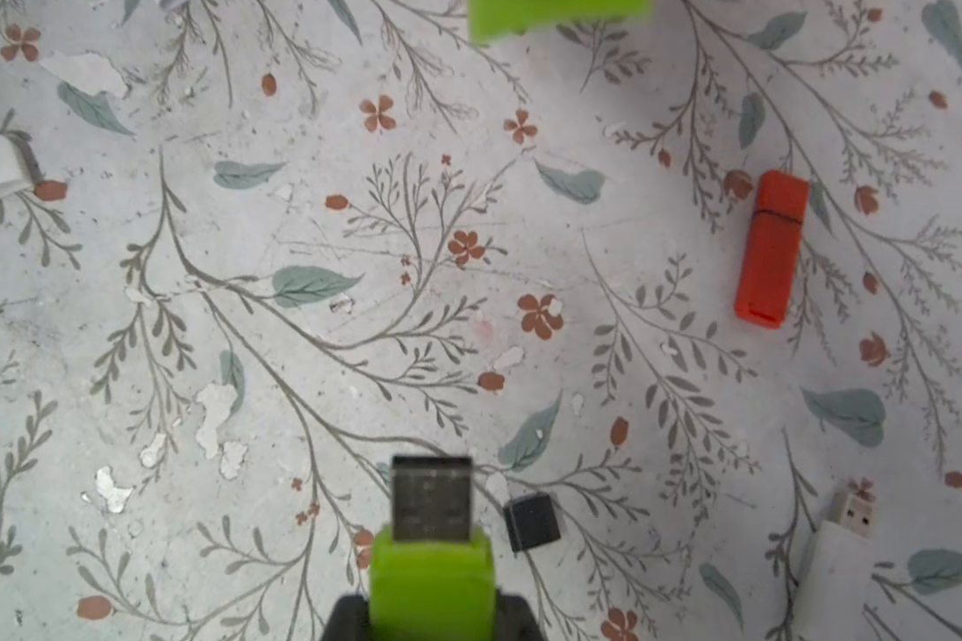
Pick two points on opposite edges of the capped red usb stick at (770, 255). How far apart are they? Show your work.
Physical span ≈ 5.7 cm
Edges: (757, 325), (787, 173)
Apparent span = √((787 - 757)² + (325 - 173)²) = 155 px
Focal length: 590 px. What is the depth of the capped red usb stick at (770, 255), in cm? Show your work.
Distance from the camera = focal length × physical span / apparent span = 590 × 5.7 / 155 = 21.7 cm
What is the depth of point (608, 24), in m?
0.24
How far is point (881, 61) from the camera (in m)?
0.25
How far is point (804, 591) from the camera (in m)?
0.20
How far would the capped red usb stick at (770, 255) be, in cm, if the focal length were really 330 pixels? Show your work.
Distance from the camera = focal length × physical span / apparent span = 330 × 5.7 / 155 = 12.1 cm
